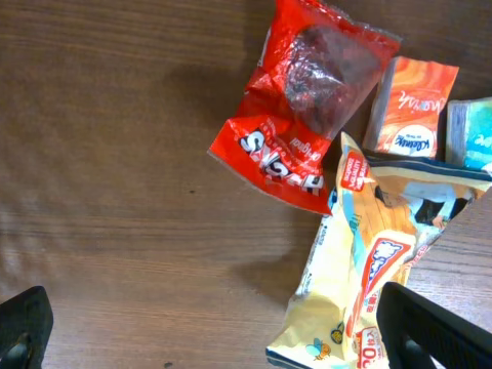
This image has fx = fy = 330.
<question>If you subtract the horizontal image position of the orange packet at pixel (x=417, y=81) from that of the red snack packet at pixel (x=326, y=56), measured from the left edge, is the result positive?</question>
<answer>no</answer>
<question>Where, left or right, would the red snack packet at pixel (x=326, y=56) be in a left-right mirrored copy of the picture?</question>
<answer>left</answer>
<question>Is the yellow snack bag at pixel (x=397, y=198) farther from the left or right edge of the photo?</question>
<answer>left</answer>
